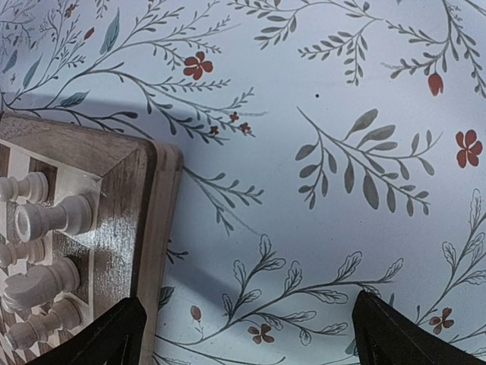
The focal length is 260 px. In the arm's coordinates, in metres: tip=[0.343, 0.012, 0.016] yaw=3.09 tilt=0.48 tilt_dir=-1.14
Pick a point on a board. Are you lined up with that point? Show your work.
Board: at (127, 176)
Where the gripper would land: (254, 299)
Error right in the image: about -0.043 m
Error up in the image: about 0.055 m
Image right, in the arm's axes = (cos(yaw), sin(yaw)) = (cos(3.09), sin(3.09)) = (-0.999, 0.052)
Image up, in the arm's axes = (-sin(yaw), cos(yaw)) = (-0.052, -0.999)
Move = error right * image right + error up * image up = -0.043 * (-0.999, 0.052) + 0.055 * (-0.052, -0.999) = (0.040, -0.057) m
New position = tip + move = (0.343, 0.012) + (0.040, -0.057) = (0.383, -0.045) m
Distance to move = sqrt(0.040^2 + (-0.057)^2) = 0.070 m
Lined up (within 0.02 m)? 0.070 >= 0.02, so no
